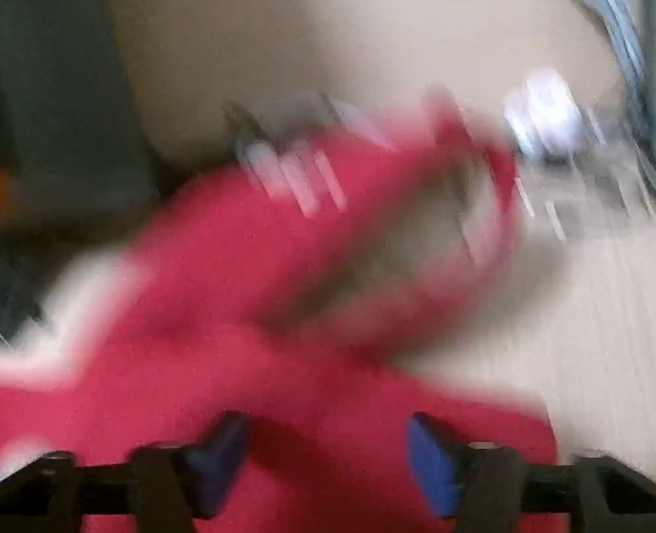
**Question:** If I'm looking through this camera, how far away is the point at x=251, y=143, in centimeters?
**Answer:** around 49.1 centimeters

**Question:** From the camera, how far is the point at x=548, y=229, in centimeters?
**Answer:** around 38.3 centimeters

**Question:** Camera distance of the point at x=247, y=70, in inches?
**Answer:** around 18.6 inches

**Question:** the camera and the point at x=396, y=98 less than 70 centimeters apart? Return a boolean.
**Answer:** true

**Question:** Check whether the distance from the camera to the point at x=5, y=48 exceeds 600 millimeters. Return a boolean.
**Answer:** false

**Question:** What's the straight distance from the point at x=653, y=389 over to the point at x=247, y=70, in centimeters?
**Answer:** around 44.9 centimeters

